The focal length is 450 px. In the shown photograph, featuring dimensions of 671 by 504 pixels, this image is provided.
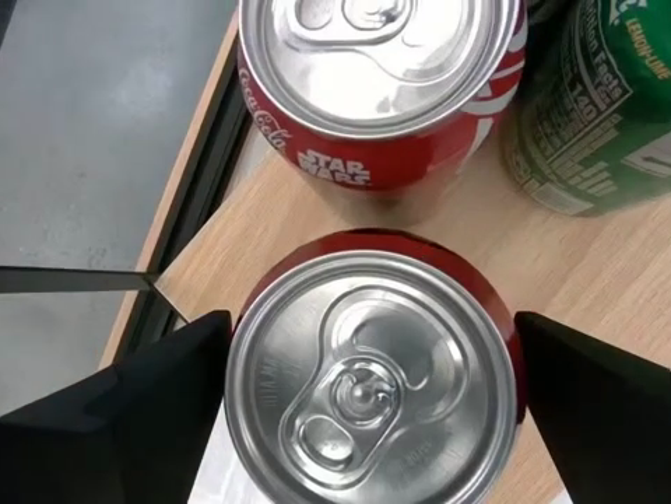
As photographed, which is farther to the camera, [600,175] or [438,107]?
[600,175]

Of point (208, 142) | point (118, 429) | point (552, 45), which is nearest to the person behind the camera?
point (118, 429)

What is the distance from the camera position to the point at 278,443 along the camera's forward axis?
0.085 meters

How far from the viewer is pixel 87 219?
117.9 centimetres

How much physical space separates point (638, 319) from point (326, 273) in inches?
6.33

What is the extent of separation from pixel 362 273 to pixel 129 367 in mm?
43

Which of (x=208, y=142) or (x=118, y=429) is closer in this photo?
(x=118, y=429)

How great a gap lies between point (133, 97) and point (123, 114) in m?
0.052

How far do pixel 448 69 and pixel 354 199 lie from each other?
45 millimetres

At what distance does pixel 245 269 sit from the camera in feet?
0.683

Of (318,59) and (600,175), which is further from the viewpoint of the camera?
(600,175)

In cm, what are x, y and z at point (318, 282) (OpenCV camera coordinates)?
(-0.3, 0.6, 8.5)

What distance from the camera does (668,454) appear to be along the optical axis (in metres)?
0.065

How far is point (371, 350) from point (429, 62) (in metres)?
0.054

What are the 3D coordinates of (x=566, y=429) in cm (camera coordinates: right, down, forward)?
(4.4, 3.3, 8.7)

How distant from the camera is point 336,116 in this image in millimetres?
87

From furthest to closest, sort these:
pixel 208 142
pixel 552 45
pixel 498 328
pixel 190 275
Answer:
1. pixel 208 142
2. pixel 190 275
3. pixel 552 45
4. pixel 498 328

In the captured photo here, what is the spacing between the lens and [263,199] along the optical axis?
8.22 inches

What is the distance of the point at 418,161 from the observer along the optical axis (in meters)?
0.096

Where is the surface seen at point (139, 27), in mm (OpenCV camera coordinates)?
(-528, -603, 1188)

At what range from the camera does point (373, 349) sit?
8.3cm

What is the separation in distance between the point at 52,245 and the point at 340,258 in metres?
1.346

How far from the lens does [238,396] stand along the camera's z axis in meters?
0.087
